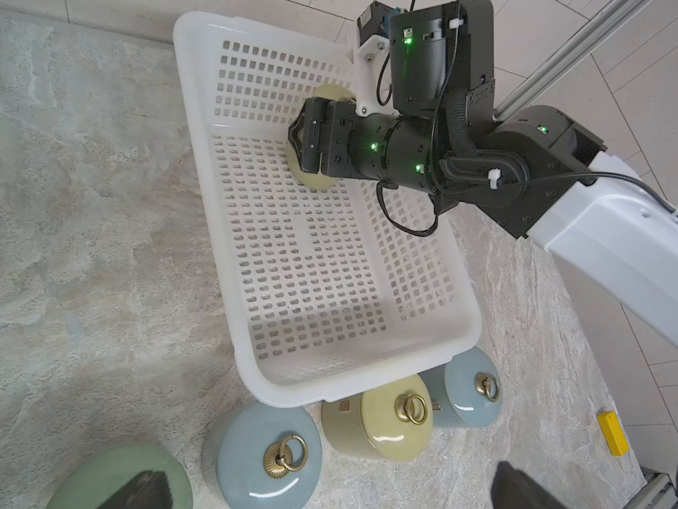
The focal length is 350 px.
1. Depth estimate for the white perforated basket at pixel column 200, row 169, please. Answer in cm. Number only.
28.5
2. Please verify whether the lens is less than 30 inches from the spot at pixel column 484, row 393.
yes
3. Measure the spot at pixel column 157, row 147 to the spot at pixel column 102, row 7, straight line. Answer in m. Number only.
0.170
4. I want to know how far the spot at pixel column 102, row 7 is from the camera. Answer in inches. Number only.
16.1
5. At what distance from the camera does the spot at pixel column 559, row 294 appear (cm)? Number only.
65.9
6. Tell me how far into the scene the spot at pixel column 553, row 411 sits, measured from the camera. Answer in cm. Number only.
53.4
